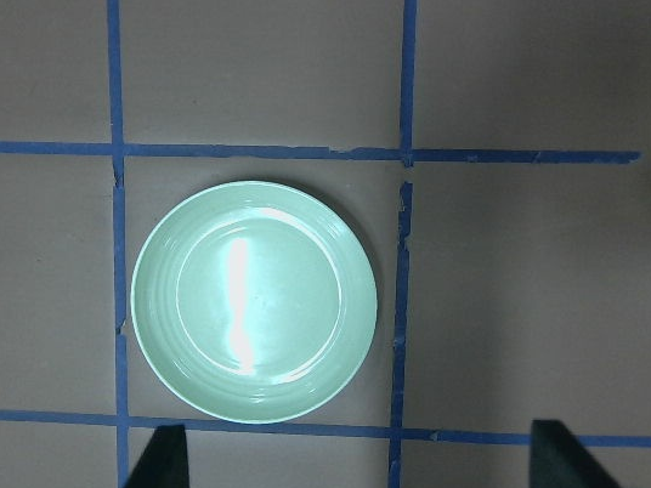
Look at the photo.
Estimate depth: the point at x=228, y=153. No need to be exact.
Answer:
0.47 meters, roughly.
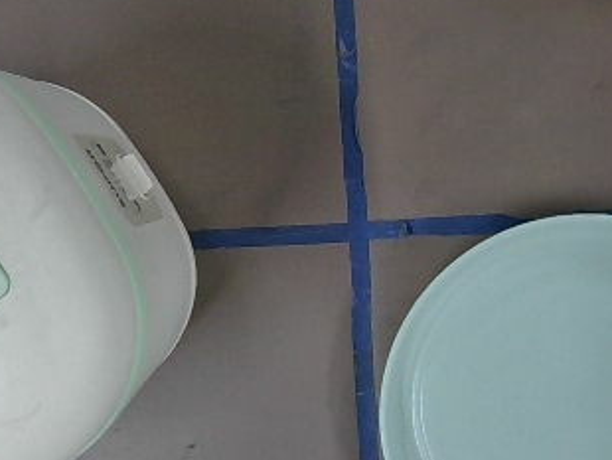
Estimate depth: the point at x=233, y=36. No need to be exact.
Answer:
0.47 meters, roughly.
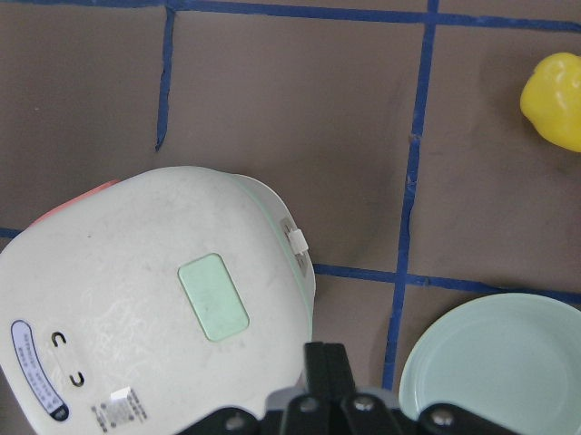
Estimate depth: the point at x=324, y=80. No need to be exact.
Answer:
0.40 meters, roughly.
